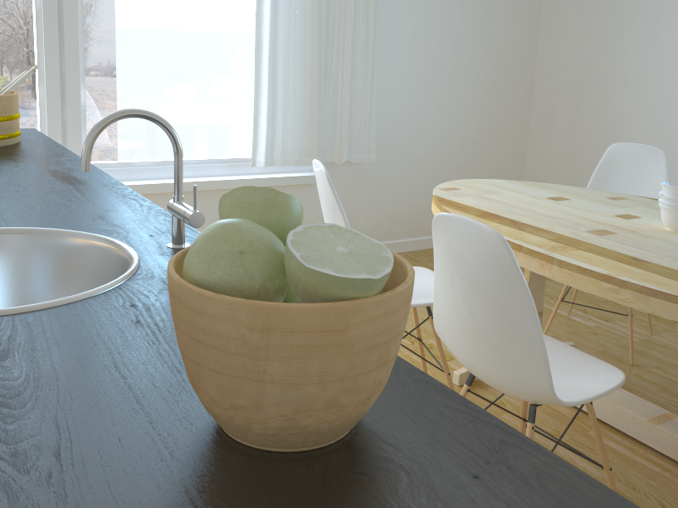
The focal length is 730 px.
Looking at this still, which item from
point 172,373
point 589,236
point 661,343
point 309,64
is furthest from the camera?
point 309,64

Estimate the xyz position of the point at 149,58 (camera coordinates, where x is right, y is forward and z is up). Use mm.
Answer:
(-945, 3661, 979)

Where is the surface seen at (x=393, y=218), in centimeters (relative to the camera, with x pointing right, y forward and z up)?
(35, 463, 23)

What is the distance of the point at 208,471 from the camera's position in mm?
573

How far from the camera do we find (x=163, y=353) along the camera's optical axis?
776mm

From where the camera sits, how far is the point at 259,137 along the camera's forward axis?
3.92 metres

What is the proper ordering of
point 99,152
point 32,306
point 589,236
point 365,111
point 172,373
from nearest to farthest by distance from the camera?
point 172,373 < point 32,306 < point 589,236 < point 99,152 < point 365,111

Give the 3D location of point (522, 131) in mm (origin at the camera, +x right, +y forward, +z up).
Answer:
(1276, 5033, 855)

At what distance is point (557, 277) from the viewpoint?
6.75 feet

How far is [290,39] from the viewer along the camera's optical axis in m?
3.83

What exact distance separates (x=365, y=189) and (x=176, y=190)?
335 centimetres

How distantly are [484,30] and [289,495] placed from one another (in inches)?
177

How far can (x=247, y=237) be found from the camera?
1.86ft

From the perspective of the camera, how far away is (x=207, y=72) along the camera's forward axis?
384 cm

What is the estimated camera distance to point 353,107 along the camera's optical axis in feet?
13.7

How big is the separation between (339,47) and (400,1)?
1.77 feet

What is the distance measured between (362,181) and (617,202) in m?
1.83

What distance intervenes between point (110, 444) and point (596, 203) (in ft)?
8.42

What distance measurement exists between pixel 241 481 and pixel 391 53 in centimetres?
399

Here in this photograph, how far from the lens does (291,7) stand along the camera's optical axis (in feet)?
12.4

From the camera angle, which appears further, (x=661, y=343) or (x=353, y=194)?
(x=353, y=194)

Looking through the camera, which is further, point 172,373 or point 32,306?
point 32,306

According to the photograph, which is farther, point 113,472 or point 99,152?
point 99,152
